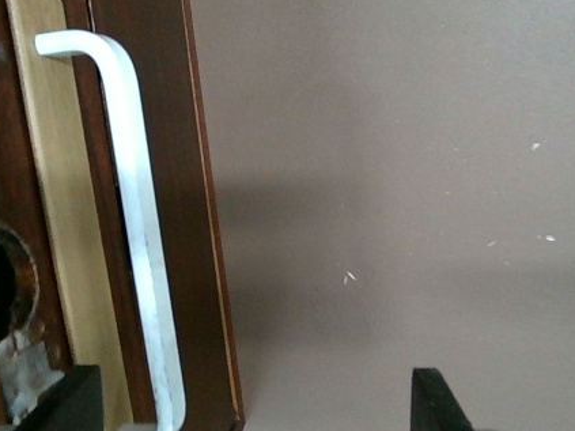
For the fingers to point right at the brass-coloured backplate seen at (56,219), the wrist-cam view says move up.
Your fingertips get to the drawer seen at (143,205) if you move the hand 4.3 cm left, 5.6 cm up and 3.3 cm forward.
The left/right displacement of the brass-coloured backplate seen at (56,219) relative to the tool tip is 7.4 cm left.
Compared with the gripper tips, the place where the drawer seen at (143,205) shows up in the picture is higher.
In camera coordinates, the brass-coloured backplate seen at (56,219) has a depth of 19.0 cm.
